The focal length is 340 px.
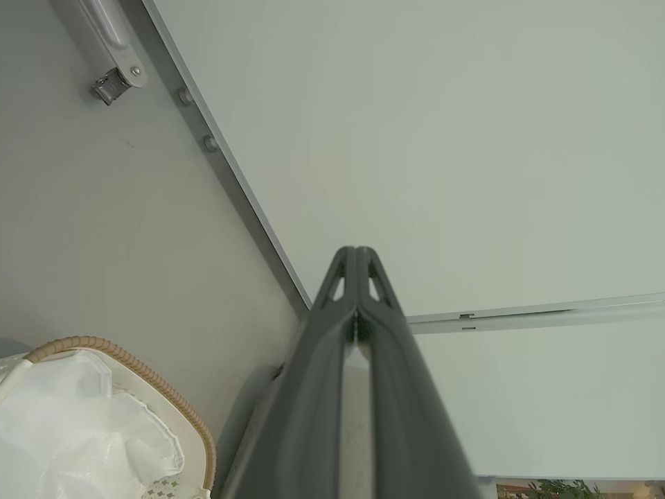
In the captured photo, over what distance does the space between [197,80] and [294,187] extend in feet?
0.842

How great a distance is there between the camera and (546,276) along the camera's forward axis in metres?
0.702

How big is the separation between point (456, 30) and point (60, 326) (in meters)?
0.636

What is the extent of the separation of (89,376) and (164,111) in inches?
16.81

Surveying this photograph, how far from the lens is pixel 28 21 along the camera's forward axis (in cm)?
38.1

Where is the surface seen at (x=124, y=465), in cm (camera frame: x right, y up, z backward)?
(-24.5, -25.5, -40.5)

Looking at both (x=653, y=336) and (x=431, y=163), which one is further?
(x=653, y=336)

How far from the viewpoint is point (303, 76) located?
557 millimetres

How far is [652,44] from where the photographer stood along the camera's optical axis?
0.408m

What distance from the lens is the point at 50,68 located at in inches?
15.90

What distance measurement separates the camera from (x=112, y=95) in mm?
476

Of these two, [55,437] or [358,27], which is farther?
[358,27]

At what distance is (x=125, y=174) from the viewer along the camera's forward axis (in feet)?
1.619

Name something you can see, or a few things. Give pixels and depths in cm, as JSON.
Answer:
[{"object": "basket", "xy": [130, 361], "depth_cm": 34.8}]

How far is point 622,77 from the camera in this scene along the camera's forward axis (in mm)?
443

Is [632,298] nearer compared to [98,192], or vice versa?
[98,192]

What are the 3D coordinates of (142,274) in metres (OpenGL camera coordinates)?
(-0.276, -0.037, -0.504)

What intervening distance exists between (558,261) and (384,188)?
0.386 m
